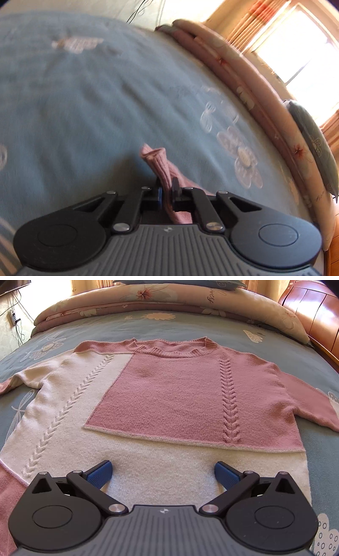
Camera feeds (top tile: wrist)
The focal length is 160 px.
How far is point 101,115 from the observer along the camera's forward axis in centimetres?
17.8

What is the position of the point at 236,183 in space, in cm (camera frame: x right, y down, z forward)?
(12.7, 7.2, 26.2)

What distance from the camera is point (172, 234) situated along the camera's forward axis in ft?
0.186

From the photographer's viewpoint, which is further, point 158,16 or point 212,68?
point 158,16

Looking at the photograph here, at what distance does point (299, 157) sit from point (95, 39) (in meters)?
0.926

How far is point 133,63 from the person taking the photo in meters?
0.301

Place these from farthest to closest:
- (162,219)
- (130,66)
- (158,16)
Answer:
(158,16), (130,66), (162,219)

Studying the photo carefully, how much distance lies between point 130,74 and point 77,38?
170 millimetres

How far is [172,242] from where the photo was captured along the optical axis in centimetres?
5.3

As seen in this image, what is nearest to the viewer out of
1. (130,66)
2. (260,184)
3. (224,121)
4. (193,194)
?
(193,194)

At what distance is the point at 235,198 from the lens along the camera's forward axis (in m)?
0.088

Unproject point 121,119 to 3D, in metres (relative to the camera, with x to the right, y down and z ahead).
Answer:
(-0.059, -0.030, 0.193)

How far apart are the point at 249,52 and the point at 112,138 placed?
243.4cm

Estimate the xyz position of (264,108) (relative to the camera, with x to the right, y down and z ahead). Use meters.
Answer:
(0.482, -0.171, 0.661)

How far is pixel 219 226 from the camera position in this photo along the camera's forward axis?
0.060m

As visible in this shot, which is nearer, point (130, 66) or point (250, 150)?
point (130, 66)

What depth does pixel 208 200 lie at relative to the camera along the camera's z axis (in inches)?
3.47

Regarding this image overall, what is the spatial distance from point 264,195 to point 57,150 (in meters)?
0.391

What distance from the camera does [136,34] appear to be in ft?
1.493

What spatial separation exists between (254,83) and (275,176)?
471mm

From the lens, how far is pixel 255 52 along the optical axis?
180.0cm

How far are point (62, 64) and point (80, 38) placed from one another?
0.429 ft

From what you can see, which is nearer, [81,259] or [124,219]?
[81,259]
